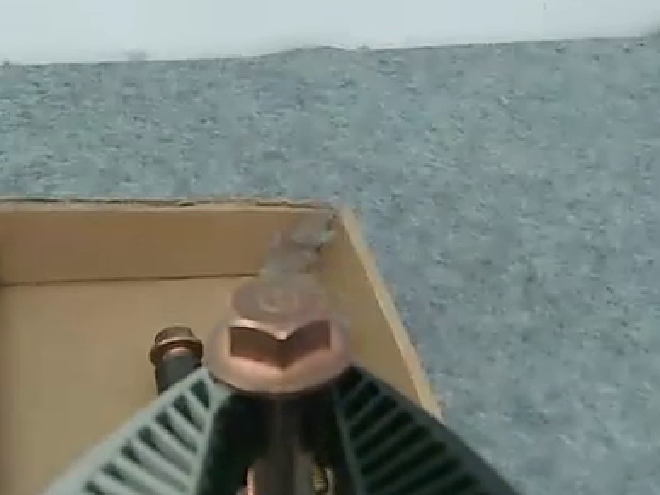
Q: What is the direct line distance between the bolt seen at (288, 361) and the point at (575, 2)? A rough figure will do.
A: ~58 centimeters
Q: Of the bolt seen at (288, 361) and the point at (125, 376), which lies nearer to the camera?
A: the bolt seen at (288, 361)
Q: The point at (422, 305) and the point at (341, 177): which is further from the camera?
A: the point at (341, 177)
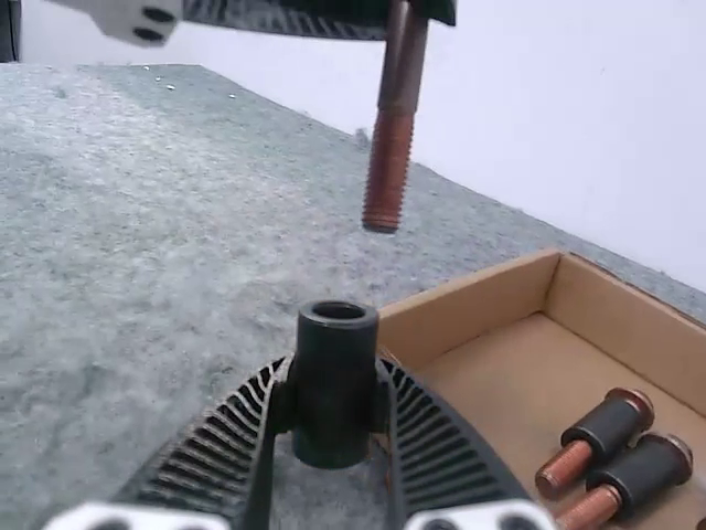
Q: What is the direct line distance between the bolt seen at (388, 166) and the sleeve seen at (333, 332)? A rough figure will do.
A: ~4 centimeters
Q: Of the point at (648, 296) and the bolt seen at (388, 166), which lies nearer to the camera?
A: the bolt seen at (388, 166)
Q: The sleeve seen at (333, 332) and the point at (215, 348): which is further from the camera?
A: the point at (215, 348)
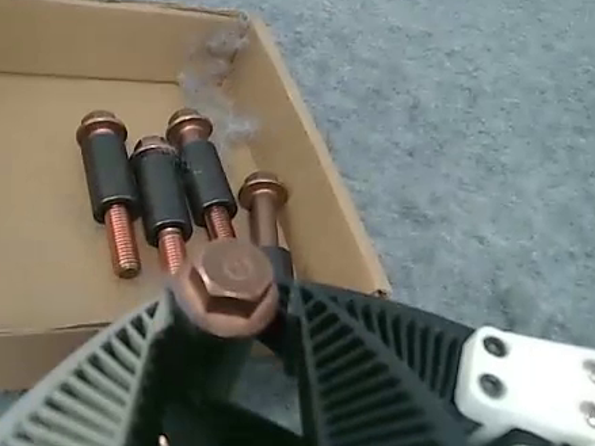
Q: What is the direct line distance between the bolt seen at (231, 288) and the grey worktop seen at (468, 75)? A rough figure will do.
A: ~36 centimeters
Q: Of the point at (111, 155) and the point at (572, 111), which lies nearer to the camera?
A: the point at (111, 155)
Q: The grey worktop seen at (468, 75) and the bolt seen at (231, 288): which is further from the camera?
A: the grey worktop
